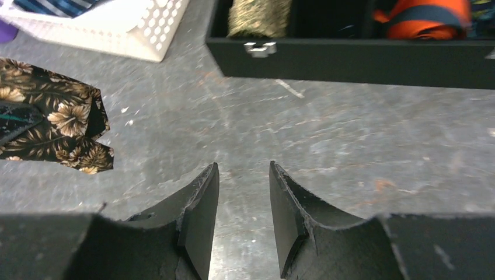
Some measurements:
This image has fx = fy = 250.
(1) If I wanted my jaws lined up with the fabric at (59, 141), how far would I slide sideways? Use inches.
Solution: Approximately 5.7 in left.
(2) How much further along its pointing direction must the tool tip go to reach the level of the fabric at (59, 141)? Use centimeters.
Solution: Approximately 4.1 cm.
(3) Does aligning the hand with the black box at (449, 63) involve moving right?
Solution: yes
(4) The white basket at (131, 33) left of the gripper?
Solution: yes
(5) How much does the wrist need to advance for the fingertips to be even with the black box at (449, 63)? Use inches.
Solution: I'd say 5.1 in.
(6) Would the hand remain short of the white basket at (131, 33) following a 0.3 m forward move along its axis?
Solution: no
